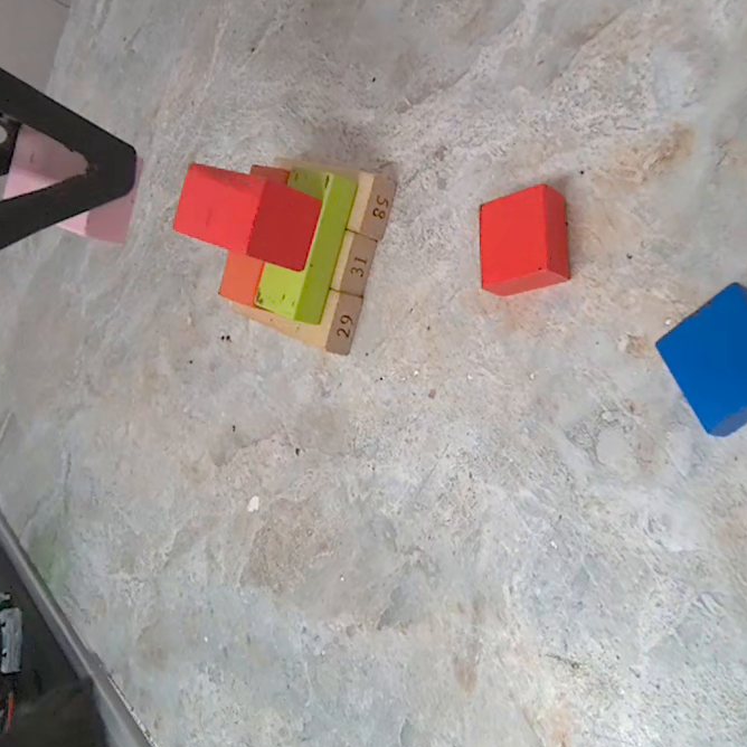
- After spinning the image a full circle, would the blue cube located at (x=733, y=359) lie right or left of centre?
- right
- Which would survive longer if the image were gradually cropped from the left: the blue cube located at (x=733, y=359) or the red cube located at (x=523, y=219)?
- the blue cube
